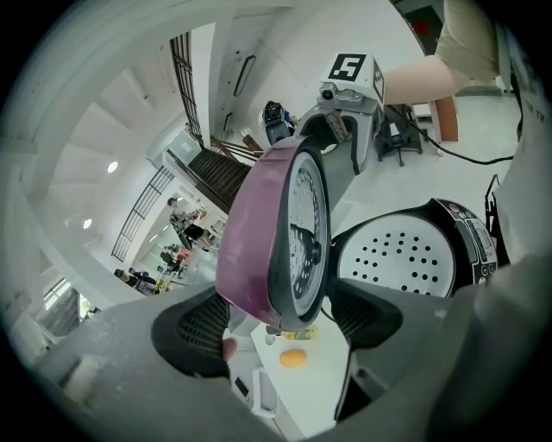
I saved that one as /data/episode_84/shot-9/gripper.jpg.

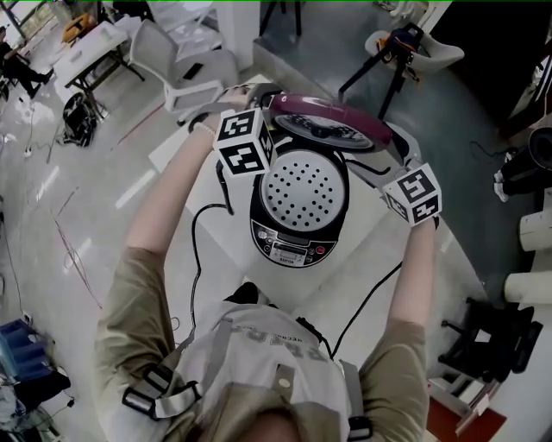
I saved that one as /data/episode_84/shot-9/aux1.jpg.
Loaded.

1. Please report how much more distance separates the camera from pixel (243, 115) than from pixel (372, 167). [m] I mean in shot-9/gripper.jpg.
2.03 m.
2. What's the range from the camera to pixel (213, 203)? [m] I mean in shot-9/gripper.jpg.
2.35 m.
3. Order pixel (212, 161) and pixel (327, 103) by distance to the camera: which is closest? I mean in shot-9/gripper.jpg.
Pixel (327, 103).
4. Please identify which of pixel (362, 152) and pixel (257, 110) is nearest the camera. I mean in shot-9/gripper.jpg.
Pixel (362, 152).
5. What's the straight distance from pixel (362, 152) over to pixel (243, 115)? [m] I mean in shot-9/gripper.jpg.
4.97 m.
